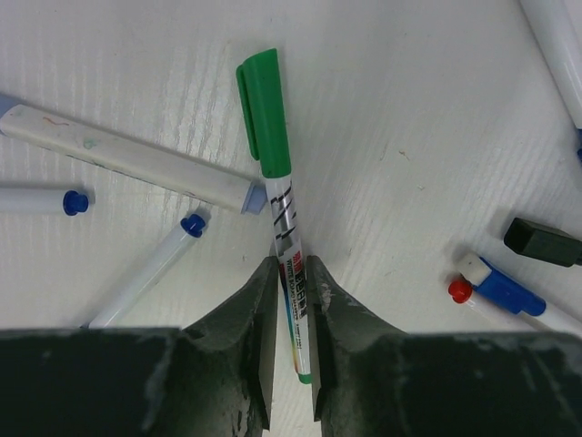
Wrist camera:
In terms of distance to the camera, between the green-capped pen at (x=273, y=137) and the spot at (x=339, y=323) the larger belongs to the green-capped pen at (x=273, y=137).
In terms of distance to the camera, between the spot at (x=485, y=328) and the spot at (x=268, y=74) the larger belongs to the spot at (x=485, y=328).
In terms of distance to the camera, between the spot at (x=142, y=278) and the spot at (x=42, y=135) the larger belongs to the spot at (x=142, y=278).
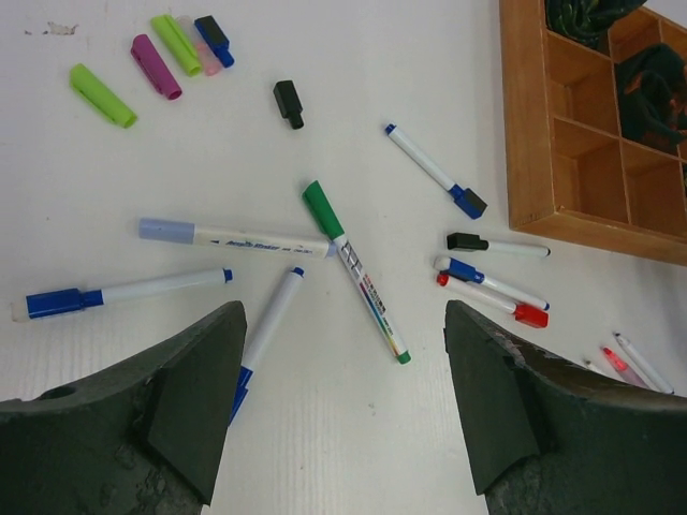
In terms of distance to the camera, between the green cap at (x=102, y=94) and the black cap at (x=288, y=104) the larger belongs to the black cap.
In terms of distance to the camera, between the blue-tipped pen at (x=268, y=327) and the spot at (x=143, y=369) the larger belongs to the blue-tipped pen at (x=268, y=327).
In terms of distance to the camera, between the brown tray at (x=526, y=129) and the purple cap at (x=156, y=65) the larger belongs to the brown tray.
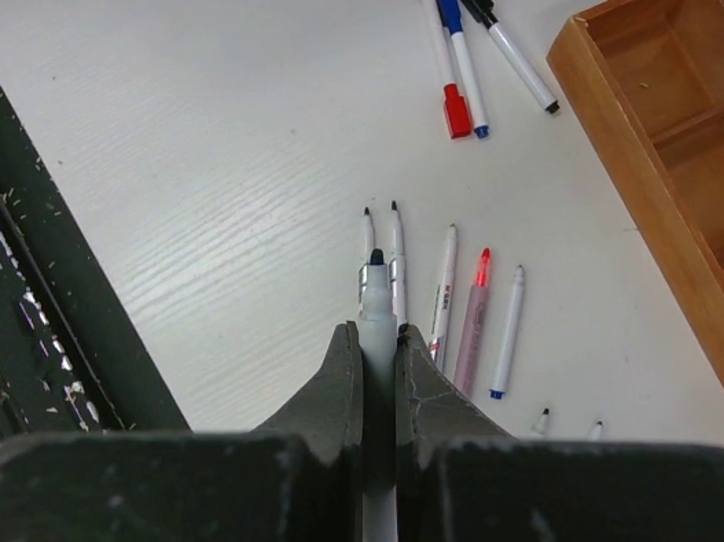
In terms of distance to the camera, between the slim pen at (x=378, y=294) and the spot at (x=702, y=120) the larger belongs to the spot at (x=702, y=120).
